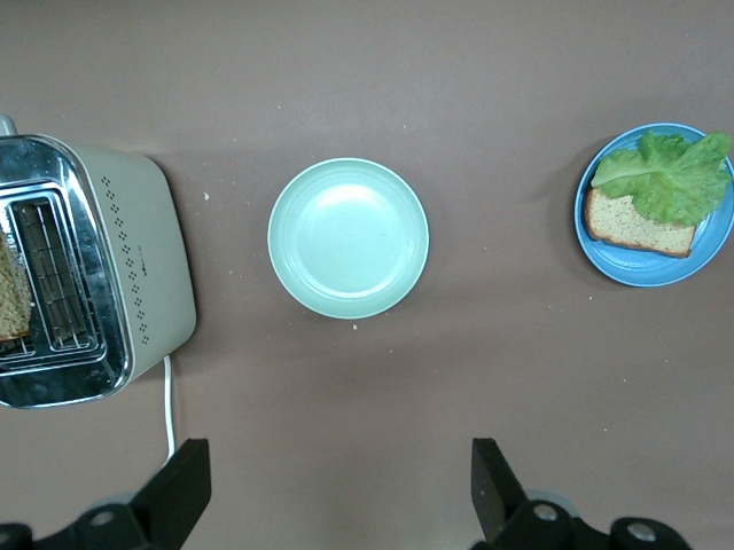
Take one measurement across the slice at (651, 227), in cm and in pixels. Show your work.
Physical span ≈ 14.2 cm
Edge pixels: (584, 211), (693, 238)
Apparent span = √((693 - 584)² + (238 - 211)²) = 112 px
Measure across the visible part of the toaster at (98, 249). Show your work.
Physical span ≈ 24.2 cm
Edge pixels: (98, 147), (98, 398)
Apparent span = 398 - 147 = 251 px
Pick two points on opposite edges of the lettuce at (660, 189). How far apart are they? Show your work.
Physical span ≈ 10.4 cm
Edge pixels: (660, 222), (662, 135)
Apparent span = √((662 - 660)² + (222 - 135)²) = 87 px
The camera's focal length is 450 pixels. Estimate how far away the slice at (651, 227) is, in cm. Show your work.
Depth = focal length · physical span / apparent span = 450 · 14.2 / 112 = 57.1 cm
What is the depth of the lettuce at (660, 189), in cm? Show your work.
Depth = focal length · physical span / apparent span = 450 · 10.4 / 87 = 53.8 cm
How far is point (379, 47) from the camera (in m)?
0.528
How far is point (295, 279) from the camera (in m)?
0.564
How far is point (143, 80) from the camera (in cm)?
53.6
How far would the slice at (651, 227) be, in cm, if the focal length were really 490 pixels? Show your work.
Depth = focal length · physical span / apparent span = 490 · 14.2 / 112 = 62.1 cm
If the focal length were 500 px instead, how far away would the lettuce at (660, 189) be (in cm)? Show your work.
Depth = focal length · physical span / apparent span = 500 · 10.4 / 87 = 59.8 cm
